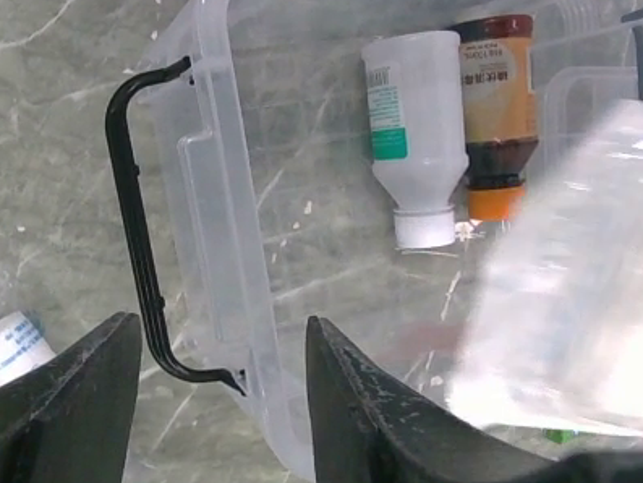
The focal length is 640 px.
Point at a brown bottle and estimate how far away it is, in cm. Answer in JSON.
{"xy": [496, 44], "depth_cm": 29.8}
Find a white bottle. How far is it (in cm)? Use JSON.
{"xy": [413, 73], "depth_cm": 28.6}
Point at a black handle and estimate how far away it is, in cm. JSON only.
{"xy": [122, 151], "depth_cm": 21.8}
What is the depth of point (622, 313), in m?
0.155
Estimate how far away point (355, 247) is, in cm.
33.3
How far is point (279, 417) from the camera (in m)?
0.189
